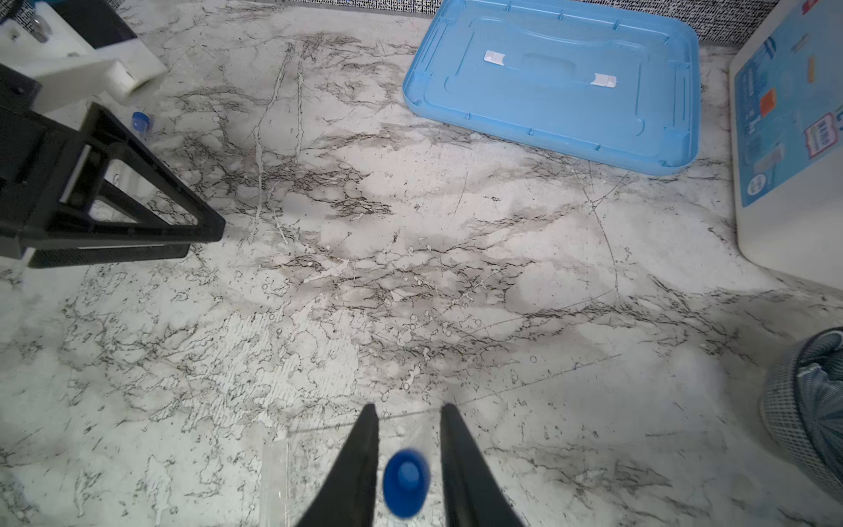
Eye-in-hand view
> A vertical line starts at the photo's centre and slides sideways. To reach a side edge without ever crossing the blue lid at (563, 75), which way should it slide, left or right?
Left.
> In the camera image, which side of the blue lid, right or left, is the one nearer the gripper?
Left.
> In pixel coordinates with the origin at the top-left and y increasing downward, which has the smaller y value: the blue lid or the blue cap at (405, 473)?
The blue lid.
